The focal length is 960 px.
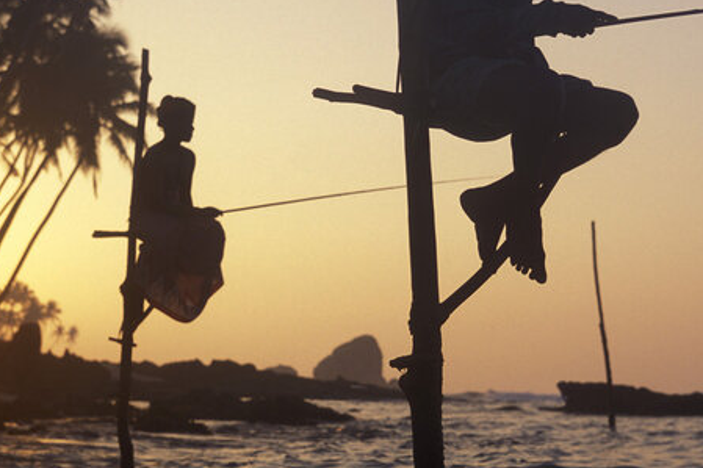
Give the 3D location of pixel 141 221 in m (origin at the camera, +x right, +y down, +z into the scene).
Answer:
(-2.10, -0.13, 9.52)

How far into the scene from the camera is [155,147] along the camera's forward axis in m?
9.76

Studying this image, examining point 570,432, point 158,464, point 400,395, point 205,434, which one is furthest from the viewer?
point 400,395

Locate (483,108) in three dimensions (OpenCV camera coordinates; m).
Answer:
(0.61, -0.58, 4.44)

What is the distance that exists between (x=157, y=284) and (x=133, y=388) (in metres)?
37.5

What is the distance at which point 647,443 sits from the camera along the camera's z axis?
2682cm

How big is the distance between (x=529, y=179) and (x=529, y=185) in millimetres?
40

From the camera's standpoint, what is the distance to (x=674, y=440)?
2842cm

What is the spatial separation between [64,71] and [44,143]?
3.77 metres

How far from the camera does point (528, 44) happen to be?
4.71 metres

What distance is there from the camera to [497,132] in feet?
15.9

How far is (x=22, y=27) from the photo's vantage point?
34.1 metres

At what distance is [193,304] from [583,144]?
5400 mm

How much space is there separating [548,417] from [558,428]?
10693mm

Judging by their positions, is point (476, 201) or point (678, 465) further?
point (678, 465)

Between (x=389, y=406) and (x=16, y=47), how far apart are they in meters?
30.5

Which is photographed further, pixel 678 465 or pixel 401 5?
pixel 678 465

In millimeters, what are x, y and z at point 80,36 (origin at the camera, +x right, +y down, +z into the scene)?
(-10256, -7471, 35962)

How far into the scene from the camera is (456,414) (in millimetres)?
47319

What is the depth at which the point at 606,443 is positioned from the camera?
26.5m

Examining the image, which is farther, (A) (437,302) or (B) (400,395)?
(B) (400,395)

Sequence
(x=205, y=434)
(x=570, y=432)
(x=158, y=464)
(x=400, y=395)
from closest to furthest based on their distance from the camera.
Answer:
(x=158, y=464), (x=205, y=434), (x=570, y=432), (x=400, y=395)

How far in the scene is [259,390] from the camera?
57306mm
